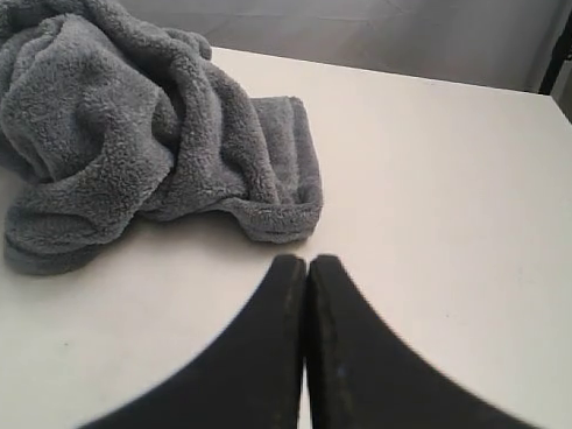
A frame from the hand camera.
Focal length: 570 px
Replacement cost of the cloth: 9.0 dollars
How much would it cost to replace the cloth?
9.0 dollars
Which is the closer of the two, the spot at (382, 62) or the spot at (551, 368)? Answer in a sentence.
The spot at (551, 368) sits closer.
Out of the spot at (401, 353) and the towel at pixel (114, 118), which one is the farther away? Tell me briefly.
Looks like the towel at pixel (114, 118).
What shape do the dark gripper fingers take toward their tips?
They taper to narrow points.
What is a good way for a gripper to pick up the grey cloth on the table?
Pinch a fold and lift gently
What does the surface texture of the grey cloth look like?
It looks fuzzy and plush, like terry cloth.
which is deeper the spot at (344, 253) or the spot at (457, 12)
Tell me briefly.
The spot at (457, 12), I'd say.
